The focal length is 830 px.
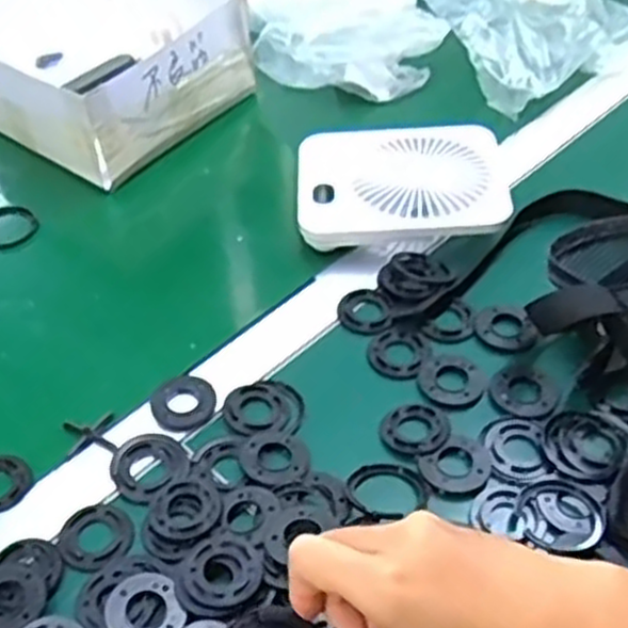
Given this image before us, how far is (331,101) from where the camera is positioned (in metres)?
0.864

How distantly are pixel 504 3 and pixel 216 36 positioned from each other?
26.8 centimetres

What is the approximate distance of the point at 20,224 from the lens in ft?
2.305

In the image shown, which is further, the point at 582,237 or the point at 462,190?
the point at 462,190

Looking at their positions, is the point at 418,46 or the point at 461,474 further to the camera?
the point at 418,46

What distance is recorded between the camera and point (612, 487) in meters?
0.500

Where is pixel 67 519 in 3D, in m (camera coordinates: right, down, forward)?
(-0.152, 0.126, 0.497)

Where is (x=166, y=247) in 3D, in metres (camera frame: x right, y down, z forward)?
(-0.122, -0.054, 0.692)

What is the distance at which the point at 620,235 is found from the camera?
1.913ft

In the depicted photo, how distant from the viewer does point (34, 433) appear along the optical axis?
1.786 feet

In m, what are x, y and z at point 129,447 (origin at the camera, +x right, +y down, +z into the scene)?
(-0.121, 0.087, 0.534)

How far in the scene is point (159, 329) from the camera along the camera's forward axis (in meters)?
0.606

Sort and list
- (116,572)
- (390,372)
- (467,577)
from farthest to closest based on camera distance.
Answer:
(390,372), (116,572), (467,577)

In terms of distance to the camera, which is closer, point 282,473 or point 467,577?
point 467,577

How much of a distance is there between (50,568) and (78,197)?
381mm

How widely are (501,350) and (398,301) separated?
0.084m

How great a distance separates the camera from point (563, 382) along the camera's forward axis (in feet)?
1.851

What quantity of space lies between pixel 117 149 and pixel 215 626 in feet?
1.399

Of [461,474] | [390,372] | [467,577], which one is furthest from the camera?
[390,372]

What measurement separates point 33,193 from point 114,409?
0.273 meters

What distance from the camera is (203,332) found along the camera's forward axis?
606mm

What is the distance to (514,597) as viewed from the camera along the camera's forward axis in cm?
32.1

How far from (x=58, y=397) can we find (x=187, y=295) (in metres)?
0.127
